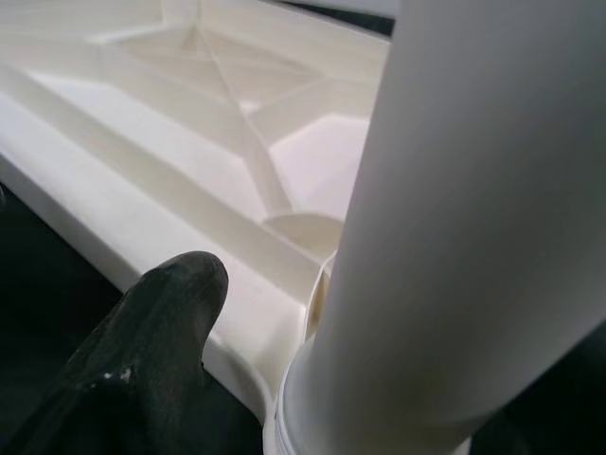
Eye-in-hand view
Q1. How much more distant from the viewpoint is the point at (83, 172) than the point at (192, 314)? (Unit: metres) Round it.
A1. 0.11 m

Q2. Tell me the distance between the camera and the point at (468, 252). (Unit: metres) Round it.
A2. 0.06 m

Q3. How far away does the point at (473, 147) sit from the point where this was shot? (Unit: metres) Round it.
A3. 0.05 m

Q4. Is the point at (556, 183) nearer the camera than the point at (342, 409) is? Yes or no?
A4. Yes

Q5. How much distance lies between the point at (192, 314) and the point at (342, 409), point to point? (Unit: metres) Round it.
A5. 0.03 m

